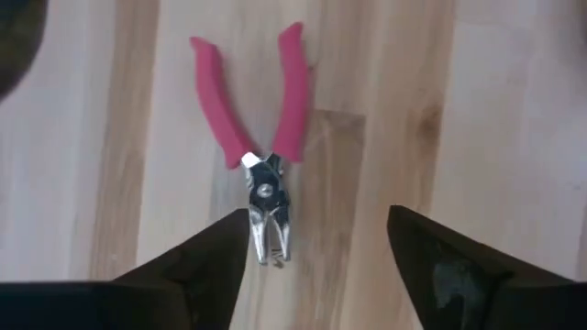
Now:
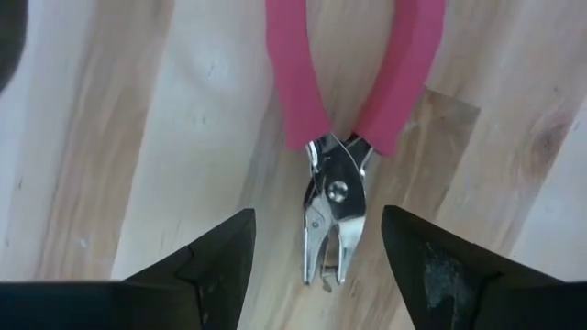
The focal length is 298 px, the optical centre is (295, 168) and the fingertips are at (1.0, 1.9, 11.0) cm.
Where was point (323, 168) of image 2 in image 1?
[251, 175]
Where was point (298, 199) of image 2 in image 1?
[247, 203]
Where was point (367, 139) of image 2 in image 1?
[277, 153]
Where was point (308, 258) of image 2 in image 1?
[258, 245]
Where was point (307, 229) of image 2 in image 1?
[253, 223]
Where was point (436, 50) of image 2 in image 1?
[316, 85]
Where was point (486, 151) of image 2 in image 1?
[381, 144]
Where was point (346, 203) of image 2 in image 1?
[273, 199]
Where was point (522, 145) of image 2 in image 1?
[408, 134]
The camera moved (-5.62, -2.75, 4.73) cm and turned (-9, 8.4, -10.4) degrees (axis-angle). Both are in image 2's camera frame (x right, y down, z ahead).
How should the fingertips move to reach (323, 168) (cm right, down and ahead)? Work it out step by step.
In image 1: (251, 175)
Lens distortion: small
With the camera's turn undone = (251, 175) rotated by (9, -8.4, 10.4) degrees = (208, 115)
Parallax in x = 208 - 323 = -115 px
Pixels from centre = 208 - 295 = -87 px
Depth = (focal length × move right - pixels from centre × move ahead) / parallax = (298 × (-5.62) - (-87) × 4.73) / (-115) = (-1674.76 - (-411.51)) / (-115) = -1263.25 / (-115) = 11.0 cm
Right of the camera = (x - centre x) × depth / focal length = (323 - 295) × 11.0 / 298 = 1.0 cm
Down from the camera = (y - centre y) × depth / focal length = (168 - 168) × 11.0 / 298 = 0.0 cm
Offset = (right, down, depth) - fingertips = (1.0, 0.0, 11.0) - (1.0, 1.9, 11.0) = (0.0, -1.9, 0.0) cm
Between the fingers? maybe
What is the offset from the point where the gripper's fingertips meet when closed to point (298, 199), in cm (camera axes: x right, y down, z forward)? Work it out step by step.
In image 1: (247, 203)
Lens distortion: small
With the camera's turn undone = (247, 203) rotated by (9, -8.4, 10.4) degrees = (200, 143)
Parallax in x = 200 - 298 = -98 px
Pixels from centre = 200 - 295 = -95 px
Depth = (focal length × move right - pixels from centre × move ahead) / parallax = (298 × (-5.62) - (-95) × 4.73) / (-98) = (-1674.76 - (-449.35)) / (-98) = -1225.41 / (-98) = 12.5 cm
Right of the camera = (x - centre x) × depth / focal length = (298 - 295) × 12.5 / 298 = 0.1 cm
Down from the camera = (y - centre y) × depth / focal length = (199 - 168) × 12.5 / 298 = 1.3 cm
Offset = (right, down, depth) - fingertips = (0.1, 1.3, 12.5) - (1.0, 1.9, 11.0) = (-0.9, -0.6, 1.5) cm
Between the fingers? no
